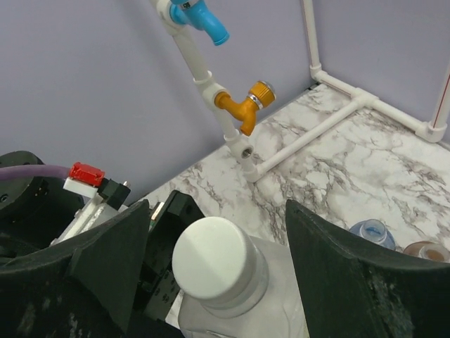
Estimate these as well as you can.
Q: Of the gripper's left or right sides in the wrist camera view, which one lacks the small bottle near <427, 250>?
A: Left.
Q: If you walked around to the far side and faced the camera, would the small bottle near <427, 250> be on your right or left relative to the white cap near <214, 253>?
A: Left.
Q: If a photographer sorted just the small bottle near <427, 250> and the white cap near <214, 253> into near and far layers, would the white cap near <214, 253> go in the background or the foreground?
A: The foreground.
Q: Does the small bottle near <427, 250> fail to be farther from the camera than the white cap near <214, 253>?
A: No.
